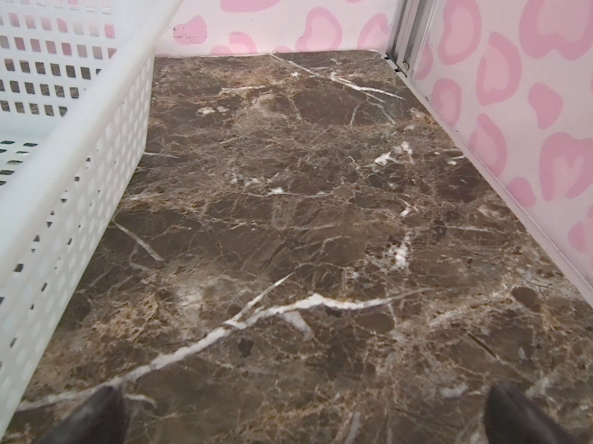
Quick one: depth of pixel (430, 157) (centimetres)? approx. 30.7 centimetres
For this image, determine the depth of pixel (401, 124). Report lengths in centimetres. approx. 33.5 centimetres
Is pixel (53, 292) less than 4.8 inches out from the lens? no
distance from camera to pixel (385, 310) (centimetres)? approx. 21.4 centimetres
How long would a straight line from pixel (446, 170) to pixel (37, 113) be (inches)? approx. 12.7 inches
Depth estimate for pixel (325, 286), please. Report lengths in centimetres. approx. 22.0 centimetres
